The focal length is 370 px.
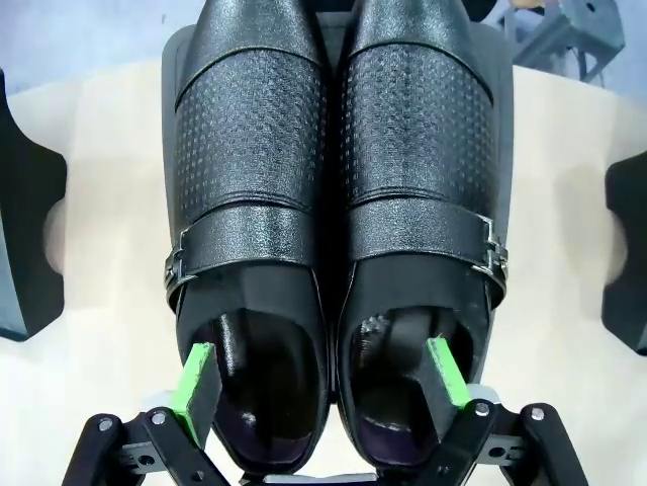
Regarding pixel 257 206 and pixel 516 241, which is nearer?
pixel 257 206

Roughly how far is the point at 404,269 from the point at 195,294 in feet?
0.26

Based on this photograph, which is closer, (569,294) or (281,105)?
(281,105)

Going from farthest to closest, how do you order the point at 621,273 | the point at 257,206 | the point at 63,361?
the point at 63,361
the point at 621,273
the point at 257,206

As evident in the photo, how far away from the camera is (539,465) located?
0.237ft

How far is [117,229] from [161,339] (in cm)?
11.1

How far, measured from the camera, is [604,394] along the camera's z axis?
0.30 meters

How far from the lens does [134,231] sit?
12.15 inches

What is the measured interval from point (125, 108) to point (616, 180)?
1.615 ft

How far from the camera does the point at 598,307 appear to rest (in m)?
0.30

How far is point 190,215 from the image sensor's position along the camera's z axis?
0.14 meters

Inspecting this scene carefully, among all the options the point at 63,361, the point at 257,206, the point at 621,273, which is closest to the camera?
the point at 257,206

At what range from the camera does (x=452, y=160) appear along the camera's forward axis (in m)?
0.14

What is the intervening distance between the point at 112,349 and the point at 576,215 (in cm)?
47.5

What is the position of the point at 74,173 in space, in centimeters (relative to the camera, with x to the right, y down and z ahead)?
(-25.4, -7.6, 30.9)

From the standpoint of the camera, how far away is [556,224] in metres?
0.30

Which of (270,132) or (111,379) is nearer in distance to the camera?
(270,132)

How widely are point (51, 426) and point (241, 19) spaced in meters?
0.47

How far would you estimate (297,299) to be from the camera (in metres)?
0.13

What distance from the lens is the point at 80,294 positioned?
12.25 inches

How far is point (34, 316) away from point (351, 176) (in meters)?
0.32

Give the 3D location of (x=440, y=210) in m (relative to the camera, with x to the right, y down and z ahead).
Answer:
(0.043, -0.014, 0.128)

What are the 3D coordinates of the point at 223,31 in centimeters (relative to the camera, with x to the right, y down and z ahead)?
(-4.6, -10.0, 14.5)
